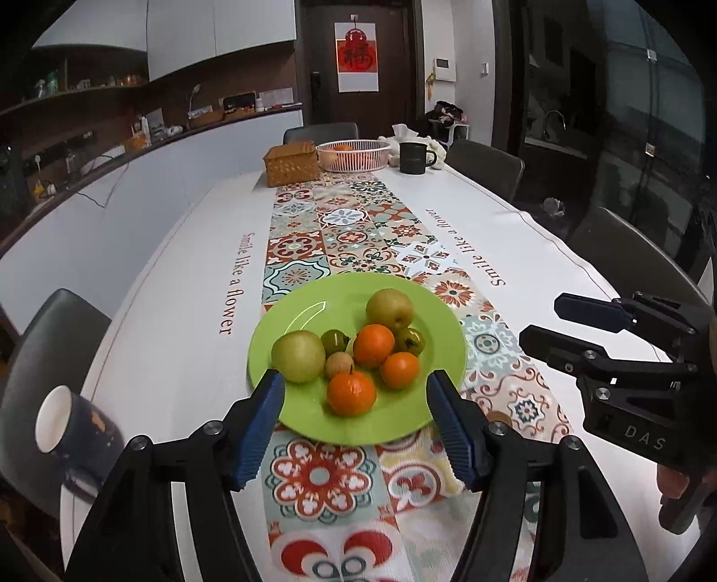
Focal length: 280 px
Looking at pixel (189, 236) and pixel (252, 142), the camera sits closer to pixel (189, 236).
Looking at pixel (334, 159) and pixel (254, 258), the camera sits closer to pixel (254, 258).
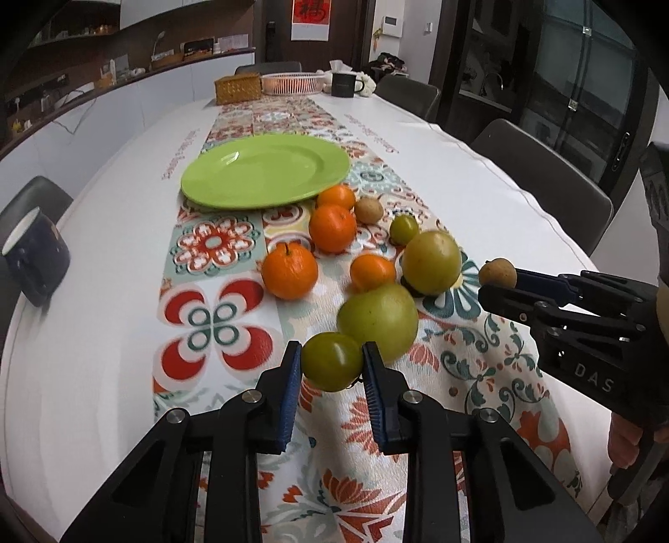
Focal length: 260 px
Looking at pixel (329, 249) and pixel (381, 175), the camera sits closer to pixel (329, 249).
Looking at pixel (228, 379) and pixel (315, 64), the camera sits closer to pixel (228, 379).
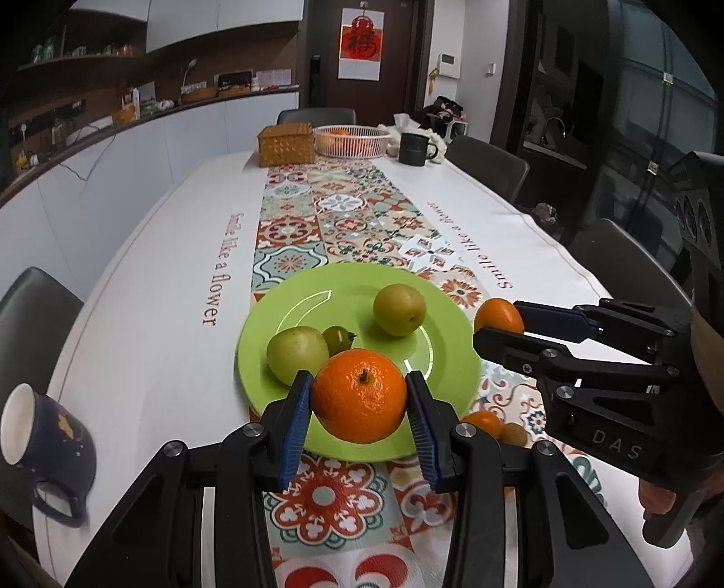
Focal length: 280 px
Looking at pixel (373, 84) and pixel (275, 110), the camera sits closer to pixel (275, 110).
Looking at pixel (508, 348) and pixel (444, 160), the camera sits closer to pixel (508, 348).
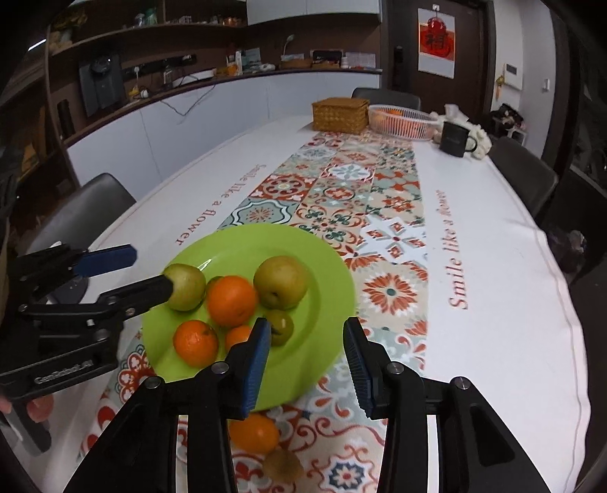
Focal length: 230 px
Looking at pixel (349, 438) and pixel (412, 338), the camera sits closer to pixel (349, 438).
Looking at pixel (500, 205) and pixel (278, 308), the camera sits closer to pixel (278, 308).
